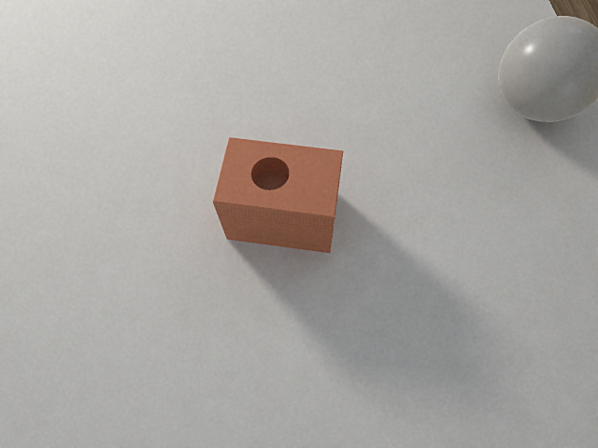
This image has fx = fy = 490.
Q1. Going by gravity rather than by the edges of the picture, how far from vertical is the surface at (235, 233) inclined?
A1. 0 degrees

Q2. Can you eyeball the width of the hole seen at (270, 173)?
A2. 0.8 inches

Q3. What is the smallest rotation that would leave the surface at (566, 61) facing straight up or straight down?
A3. 36 degrees

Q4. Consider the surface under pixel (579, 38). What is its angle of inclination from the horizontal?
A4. 9 degrees

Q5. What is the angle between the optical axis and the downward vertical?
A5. 25 degrees

